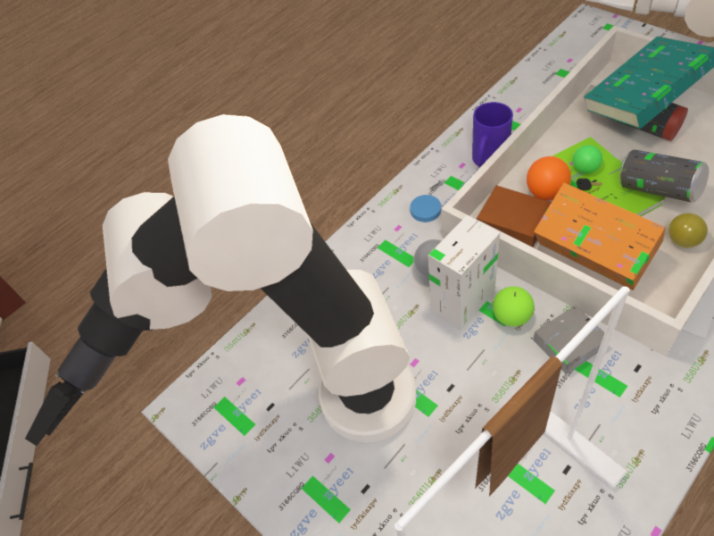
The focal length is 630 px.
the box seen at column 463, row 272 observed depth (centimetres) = 88.2
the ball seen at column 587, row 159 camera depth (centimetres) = 110.1
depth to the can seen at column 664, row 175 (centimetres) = 102.1
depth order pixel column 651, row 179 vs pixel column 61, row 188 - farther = pixel column 61, row 188
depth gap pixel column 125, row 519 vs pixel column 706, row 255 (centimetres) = 62.9
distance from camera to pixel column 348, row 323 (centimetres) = 70.9
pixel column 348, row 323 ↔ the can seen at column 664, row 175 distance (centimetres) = 63.0
